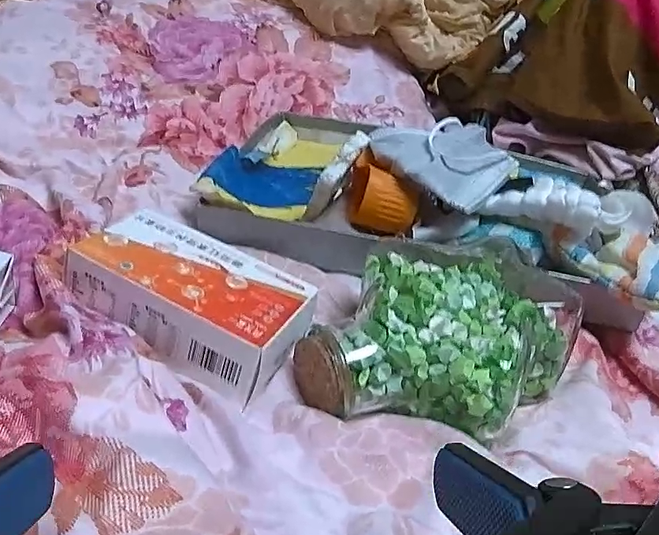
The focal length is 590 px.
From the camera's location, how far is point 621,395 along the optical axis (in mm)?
369

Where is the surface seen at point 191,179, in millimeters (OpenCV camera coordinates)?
(-126, -83, 531)

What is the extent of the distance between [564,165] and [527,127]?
62 millimetres

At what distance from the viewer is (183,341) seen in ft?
0.984

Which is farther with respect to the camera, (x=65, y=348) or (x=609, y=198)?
(x=609, y=198)

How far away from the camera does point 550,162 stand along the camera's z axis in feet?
2.203

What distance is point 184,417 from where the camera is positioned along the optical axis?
0.274m

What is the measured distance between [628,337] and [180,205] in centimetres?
37.7

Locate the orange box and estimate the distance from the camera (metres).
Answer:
(191, 299), 0.303 metres

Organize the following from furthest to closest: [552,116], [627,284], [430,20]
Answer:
[430,20], [552,116], [627,284]

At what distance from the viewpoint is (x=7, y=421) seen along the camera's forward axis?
22.7cm

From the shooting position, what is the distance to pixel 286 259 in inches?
17.01

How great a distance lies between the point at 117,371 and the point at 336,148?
1.460 ft

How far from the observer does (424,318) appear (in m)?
0.341

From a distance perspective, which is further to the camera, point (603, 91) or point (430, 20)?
point (430, 20)

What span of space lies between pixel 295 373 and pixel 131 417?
109mm

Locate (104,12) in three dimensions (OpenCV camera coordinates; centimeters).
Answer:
(-27.3, -33.0, 65.9)

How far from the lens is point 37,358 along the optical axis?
0.256 metres
